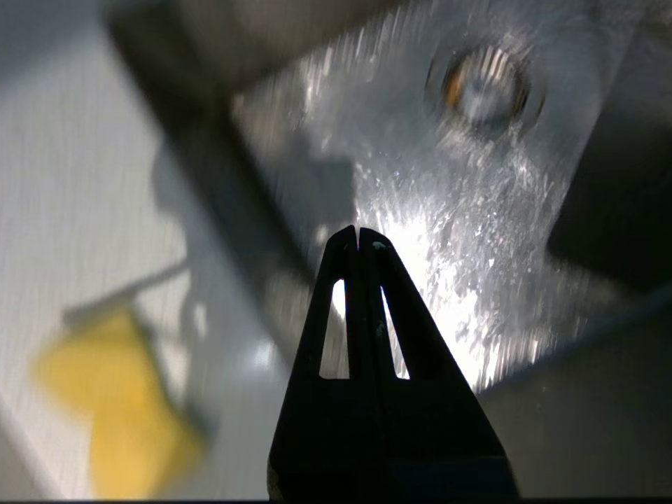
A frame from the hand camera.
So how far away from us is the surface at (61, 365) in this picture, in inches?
9.7 inches

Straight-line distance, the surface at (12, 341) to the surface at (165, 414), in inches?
3.7 inches

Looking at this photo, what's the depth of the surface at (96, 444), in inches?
9.7 inches

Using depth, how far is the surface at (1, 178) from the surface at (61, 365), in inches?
4.3 inches

